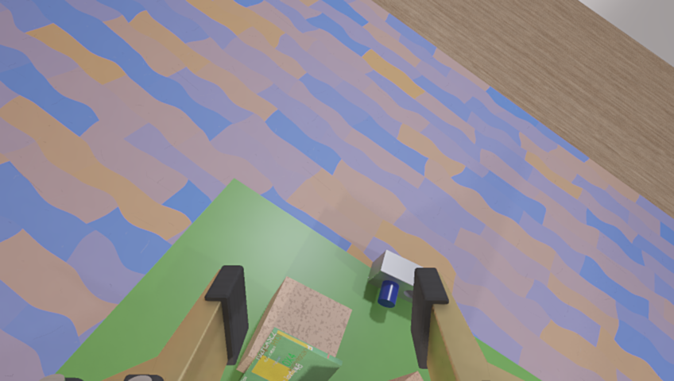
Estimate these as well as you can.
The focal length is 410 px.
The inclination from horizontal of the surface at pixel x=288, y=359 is 71°.
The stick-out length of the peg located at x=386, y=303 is 1.0 inches.
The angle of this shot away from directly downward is 37°.
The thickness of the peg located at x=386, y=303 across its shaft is 0.8 inches.
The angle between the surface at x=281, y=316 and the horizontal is 0°.
